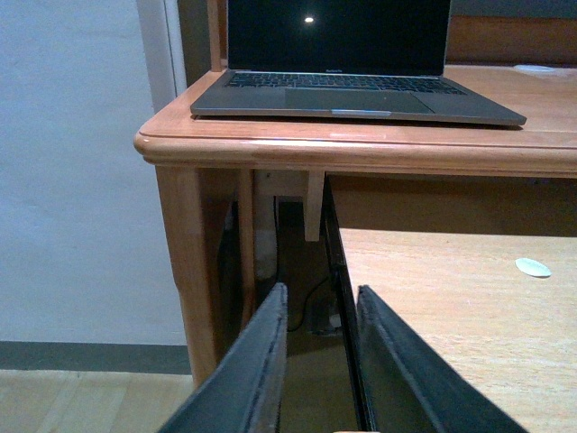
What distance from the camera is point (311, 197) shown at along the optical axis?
0.332 m

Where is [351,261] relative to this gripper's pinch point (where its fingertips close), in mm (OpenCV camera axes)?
(41, 10, 185)

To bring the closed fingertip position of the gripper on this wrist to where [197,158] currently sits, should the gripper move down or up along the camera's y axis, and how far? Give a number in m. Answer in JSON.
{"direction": "up", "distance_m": 0.072}

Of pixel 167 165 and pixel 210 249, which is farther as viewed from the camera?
pixel 210 249

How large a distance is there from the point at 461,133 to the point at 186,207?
10.08 inches

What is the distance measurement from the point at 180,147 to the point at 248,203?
2.033 ft

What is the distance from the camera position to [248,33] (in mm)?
510

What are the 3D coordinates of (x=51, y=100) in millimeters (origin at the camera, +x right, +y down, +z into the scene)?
(-371, -190, 559)

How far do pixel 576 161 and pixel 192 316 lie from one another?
398mm

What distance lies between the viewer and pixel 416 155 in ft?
0.943

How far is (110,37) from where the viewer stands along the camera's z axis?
517 millimetres

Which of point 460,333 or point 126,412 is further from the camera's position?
point 126,412

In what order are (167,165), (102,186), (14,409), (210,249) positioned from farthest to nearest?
(14,409) > (102,186) > (210,249) > (167,165)

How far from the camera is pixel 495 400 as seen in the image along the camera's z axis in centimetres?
19.4

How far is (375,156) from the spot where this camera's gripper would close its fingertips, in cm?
21.1

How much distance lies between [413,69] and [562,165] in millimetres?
284

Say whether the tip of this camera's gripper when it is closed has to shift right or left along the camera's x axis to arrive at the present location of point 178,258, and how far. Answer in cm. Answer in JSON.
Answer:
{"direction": "left", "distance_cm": 12.0}

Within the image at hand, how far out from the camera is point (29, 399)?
2.941 ft

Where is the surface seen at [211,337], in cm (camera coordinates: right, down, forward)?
(-9.3, 14.1, 43.5)

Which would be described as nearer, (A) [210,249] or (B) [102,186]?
(A) [210,249]

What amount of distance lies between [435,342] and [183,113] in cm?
28.2

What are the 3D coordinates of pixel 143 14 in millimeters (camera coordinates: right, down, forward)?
(-208, -297, 513)

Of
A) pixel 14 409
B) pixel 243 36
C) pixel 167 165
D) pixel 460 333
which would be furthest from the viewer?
pixel 14 409

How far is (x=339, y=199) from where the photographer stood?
365 mm

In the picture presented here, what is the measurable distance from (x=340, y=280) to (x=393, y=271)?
0.143 ft

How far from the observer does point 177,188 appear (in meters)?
0.324

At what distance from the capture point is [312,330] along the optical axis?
3.878 feet
